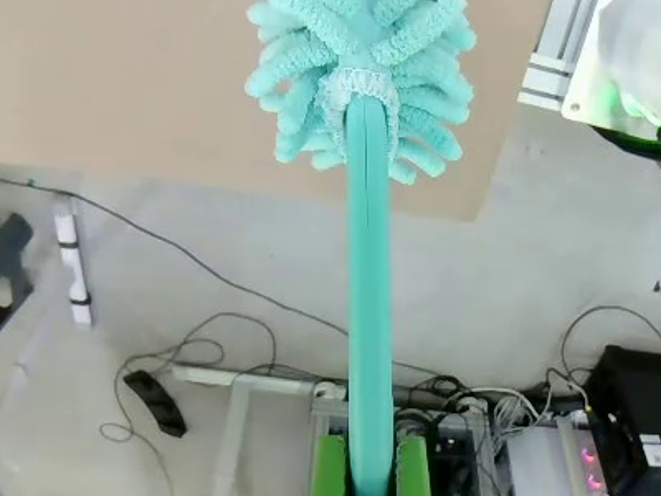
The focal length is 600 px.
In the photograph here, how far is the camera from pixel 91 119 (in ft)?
1.71

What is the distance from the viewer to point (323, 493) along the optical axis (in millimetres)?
120

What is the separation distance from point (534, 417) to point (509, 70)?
1.73 m

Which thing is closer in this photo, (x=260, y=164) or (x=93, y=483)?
(x=260, y=164)

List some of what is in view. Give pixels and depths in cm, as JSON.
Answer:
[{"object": "duster", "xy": [361, 12], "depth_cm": 14.7}]

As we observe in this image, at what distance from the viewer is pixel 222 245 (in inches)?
66.04

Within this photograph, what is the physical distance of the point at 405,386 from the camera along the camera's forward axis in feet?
6.45

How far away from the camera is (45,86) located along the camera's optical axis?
499 mm

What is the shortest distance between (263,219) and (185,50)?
114.5 centimetres

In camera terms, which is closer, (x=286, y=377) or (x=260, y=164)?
(x=260, y=164)

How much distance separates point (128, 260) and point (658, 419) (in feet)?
5.52

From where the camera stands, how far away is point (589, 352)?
1829mm

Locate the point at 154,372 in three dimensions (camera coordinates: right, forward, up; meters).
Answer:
(-0.623, 2.020, -0.429)

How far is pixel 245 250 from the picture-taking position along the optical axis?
1.68m

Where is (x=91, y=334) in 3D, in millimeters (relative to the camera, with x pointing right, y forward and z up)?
(-822, 1935, -284)

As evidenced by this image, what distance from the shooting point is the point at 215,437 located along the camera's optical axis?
221.6cm
